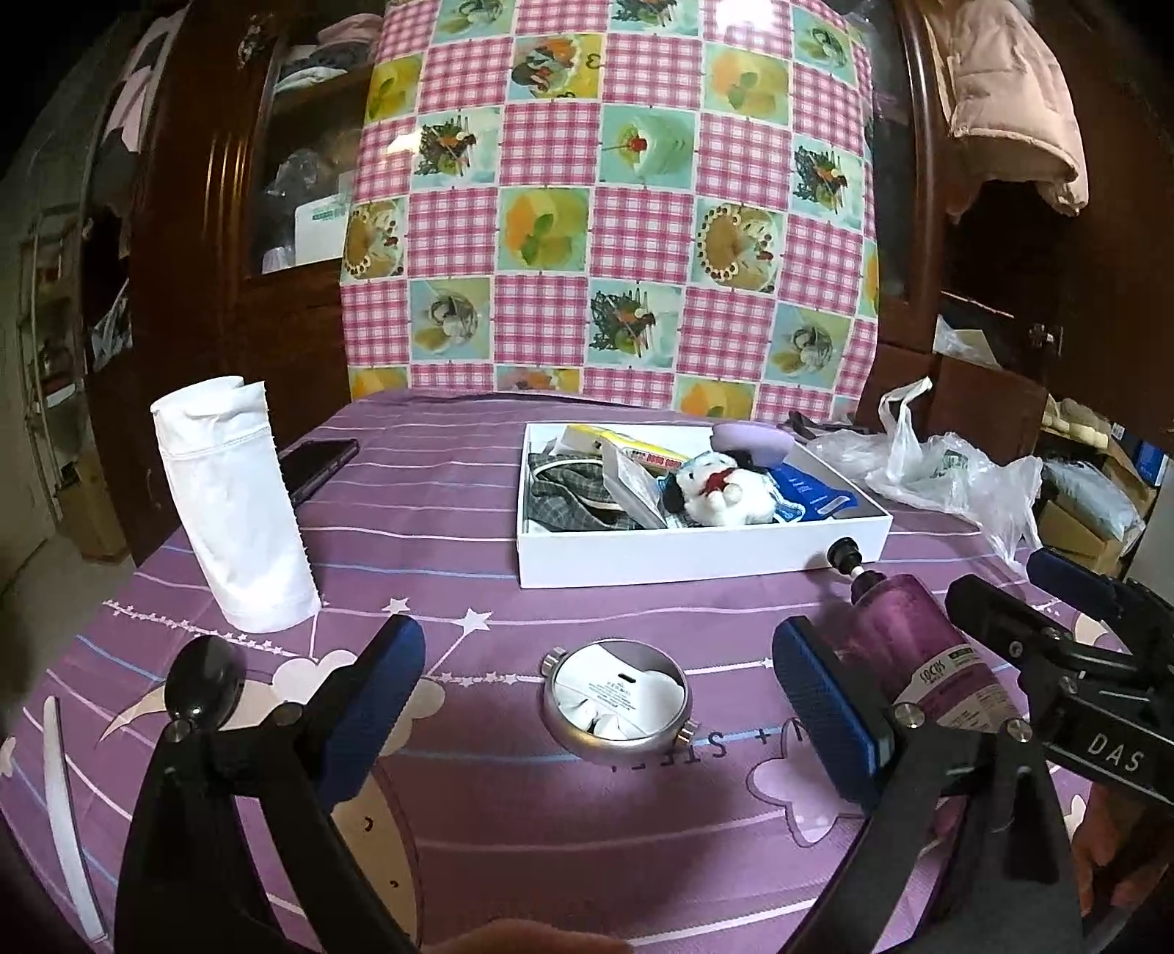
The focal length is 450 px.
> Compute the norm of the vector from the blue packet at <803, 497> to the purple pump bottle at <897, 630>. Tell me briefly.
I'd say 149 mm.
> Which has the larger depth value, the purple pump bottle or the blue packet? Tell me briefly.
The blue packet is further.
